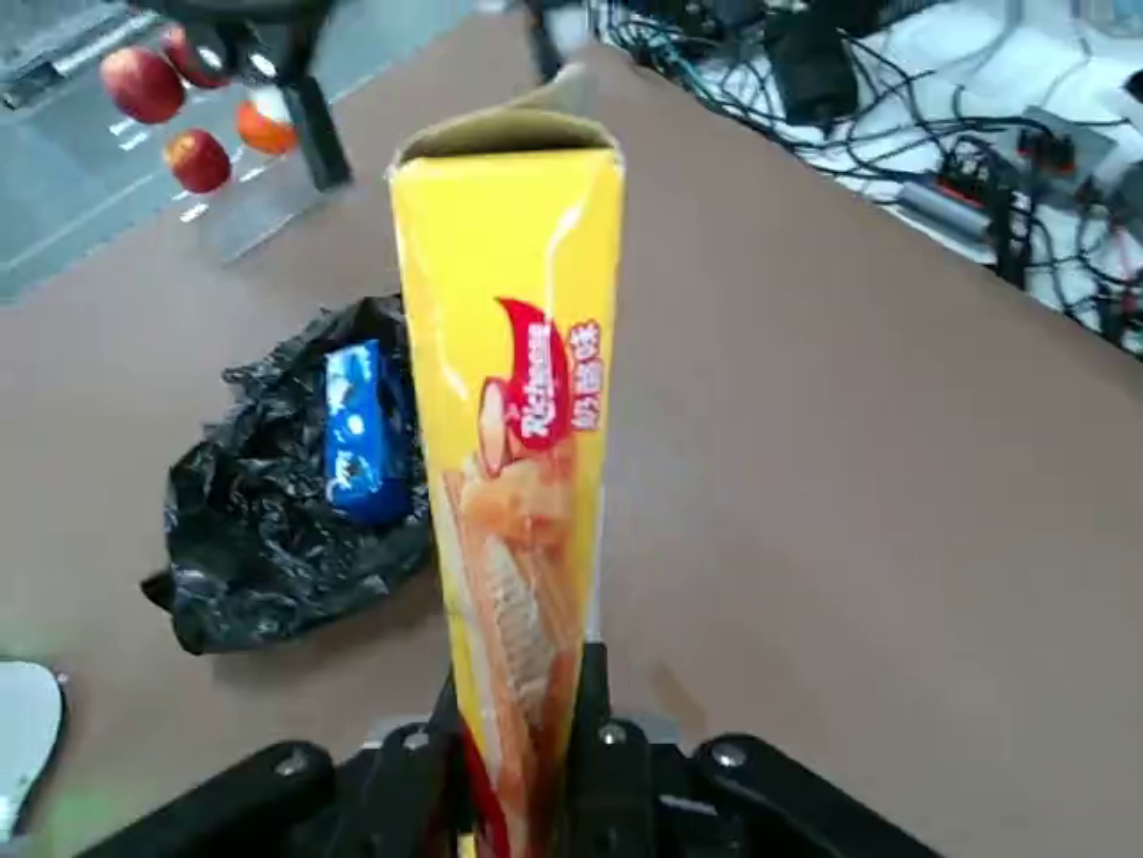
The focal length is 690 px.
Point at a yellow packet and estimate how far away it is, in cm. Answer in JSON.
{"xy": [506, 192], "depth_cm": 9.3}
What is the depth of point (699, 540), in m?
0.585
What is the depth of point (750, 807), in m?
0.092
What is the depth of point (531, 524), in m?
0.100
